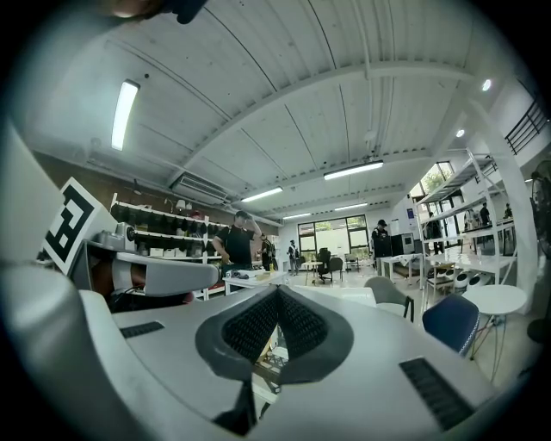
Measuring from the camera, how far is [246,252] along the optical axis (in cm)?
197.8

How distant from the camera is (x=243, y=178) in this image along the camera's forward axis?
3.137 m

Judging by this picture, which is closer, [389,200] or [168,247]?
[168,247]

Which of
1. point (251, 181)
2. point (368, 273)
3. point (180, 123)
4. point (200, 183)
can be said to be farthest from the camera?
point (368, 273)

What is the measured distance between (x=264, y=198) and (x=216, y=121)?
2.972 metres

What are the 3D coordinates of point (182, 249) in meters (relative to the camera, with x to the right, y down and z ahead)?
(-1.984, 0.604, 2.324)

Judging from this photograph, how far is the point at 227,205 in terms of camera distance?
3.962 metres

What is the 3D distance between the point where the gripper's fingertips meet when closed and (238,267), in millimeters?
1906

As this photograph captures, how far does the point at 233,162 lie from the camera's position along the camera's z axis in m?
2.516

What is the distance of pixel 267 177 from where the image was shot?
10.279ft

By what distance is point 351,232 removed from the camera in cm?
464.5

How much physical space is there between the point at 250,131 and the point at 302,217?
4156mm

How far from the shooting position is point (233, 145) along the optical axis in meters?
2.085

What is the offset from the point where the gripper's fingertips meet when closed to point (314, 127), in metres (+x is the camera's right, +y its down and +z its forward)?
(0.588, -1.537, 1.656)

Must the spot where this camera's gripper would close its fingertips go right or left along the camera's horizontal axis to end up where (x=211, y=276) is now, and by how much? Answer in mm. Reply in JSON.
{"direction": "left", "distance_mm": 63}

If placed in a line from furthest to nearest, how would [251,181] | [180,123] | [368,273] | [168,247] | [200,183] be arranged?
[368,273], [251,181], [200,183], [168,247], [180,123]

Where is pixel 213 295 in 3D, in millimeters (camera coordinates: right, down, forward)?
(-1572, 1830, 2741)

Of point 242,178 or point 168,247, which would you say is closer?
point 168,247

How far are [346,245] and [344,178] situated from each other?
2.610 meters

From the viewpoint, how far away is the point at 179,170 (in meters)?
2.214

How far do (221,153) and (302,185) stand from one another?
2322 millimetres

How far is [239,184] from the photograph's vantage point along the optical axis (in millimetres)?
3408

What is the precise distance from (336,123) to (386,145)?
1.273 metres

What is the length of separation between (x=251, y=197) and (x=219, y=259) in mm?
1809

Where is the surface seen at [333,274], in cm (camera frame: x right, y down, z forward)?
(217.1, 211.0, 464.0)

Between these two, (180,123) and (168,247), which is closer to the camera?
(180,123)

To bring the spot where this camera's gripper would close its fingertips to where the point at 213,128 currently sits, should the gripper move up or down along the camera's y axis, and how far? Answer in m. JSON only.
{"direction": "up", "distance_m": 1.479}
